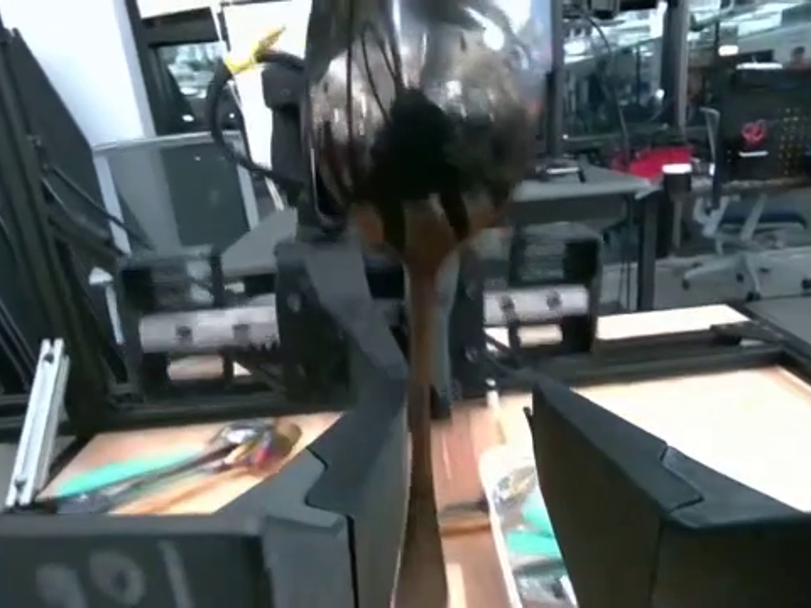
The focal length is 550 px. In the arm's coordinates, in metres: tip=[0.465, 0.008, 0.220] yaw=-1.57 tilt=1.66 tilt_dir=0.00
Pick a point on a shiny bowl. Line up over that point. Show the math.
Shiny bowl: pixel (423, 85)
Spot straight below the gripper: (477, 396)
Error right in the image ≈ -0.007 m
Error up in the image ≈ -0.002 m
Image right, in the arm's axes = (cos(yaw), sin(yaw)) = (cos(-1.57), sin(-1.57)) = (0.001, -1.000)
Image up, in the arm's axes = (-sin(yaw), cos(yaw)) = (1.000, 0.001)
Move = error right × image right + error up × image up = -0.007 × (0.001, -1.000) + (-0.002) × (1.000, 0.001) = (-0.002, 0.007) m
Goal = tip + move = (0.465, 0.008) + (-0.002, 0.007) = (0.463, 0.015) m
Length of the move = √((-0.002)² + 0.007²) = 0.007 m
Lined up before the move (within 0.02 m)? 0.007 < 0.02, so yes
